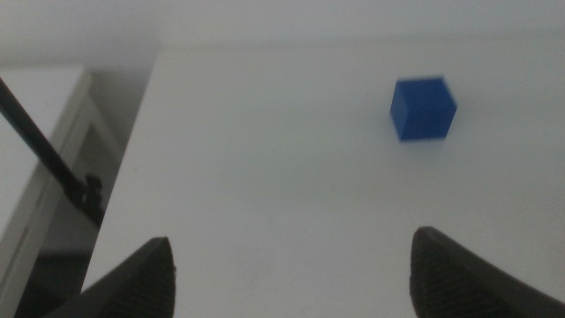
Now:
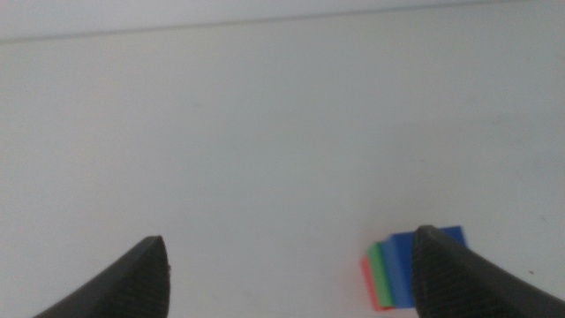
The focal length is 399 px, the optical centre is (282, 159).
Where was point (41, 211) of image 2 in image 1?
[223, 173]
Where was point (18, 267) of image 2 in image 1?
[200, 221]
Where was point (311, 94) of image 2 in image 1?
[487, 85]
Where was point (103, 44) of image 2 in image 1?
[275, 50]
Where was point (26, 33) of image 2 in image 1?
[206, 40]
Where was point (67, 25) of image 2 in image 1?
[246, 33]
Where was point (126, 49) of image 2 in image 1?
[296, 54]
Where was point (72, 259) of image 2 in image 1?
[258, 216]
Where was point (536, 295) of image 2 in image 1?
on the gripper
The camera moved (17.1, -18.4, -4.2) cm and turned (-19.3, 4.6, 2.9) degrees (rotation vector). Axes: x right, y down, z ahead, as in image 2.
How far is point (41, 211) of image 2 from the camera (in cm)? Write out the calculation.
Same point in image 1: (223, 173)
Lens distortion: small
Corrected for the turn = (223, 173) rotated by (19.3, -4.6, -2.9) degrees = (183, 38)
Shift in y = 38 - 211 = -173 px
Pixels from centre = 38 - 159 = -121 px
Depth = (focal length * move down - pixels from centre * move ahead) / shift = (399 * (-18.4) - (-121) * (-4.2)) / (-173) = (-7341.6 - 508.2) / (-173) = -7849.8 / (-173) = 45.4 cm
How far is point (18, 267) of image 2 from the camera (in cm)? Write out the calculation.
Same point in image 1: (200, 221)
Lens distortion: small
Corrected for the turn = (200, 221) rotated by (19.3, -4.6, -2.9) degrees = (165, 90)
Shift in y = 90 - 267 = -177 px
Pixels from centre = 90 - 159 = -69 px
Depth = (focal length * move down - pixels from centre * move ahead) / shift = (399 * (-18.4) - (-69) * (-4.2)) / (-177) = (-7341.6 - 289.8) / (-177) = -7631.4 / (-177) = 43.1 cm
